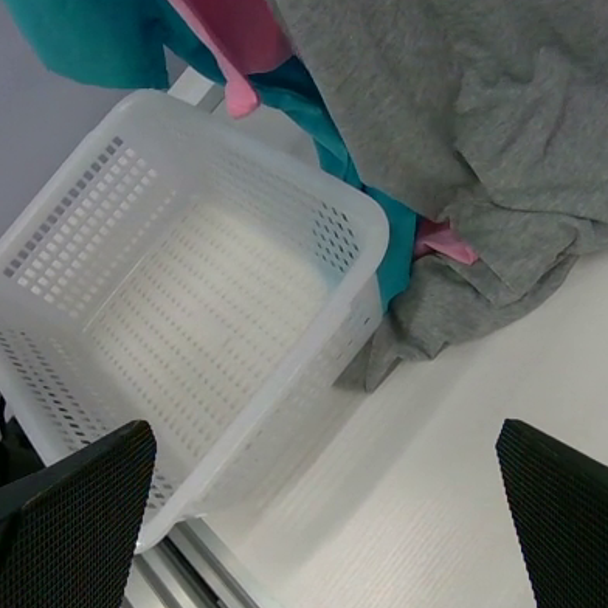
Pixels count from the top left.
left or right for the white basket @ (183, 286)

Left

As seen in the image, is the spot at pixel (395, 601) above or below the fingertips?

Below

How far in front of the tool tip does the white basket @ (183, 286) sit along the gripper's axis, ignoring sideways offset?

0.330m

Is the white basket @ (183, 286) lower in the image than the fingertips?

No

